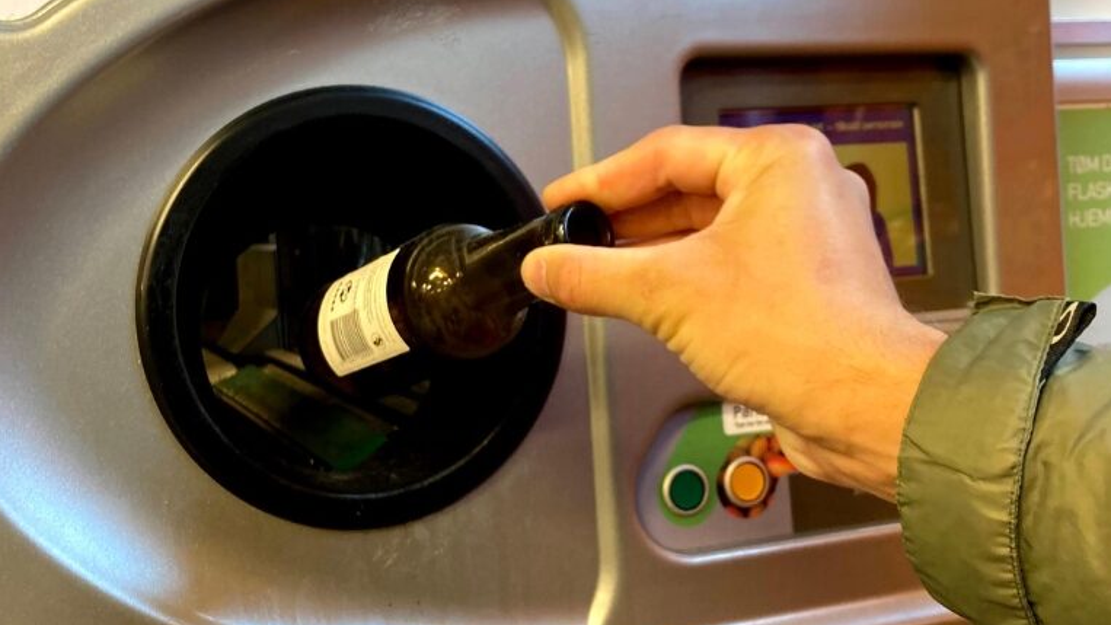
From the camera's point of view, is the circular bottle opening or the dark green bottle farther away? the circular bottle opening
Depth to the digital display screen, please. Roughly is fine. 867 millimeters
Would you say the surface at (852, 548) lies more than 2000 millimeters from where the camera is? no
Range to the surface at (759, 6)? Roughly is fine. 828 millimeters
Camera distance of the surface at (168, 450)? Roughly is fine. 745 millimeters
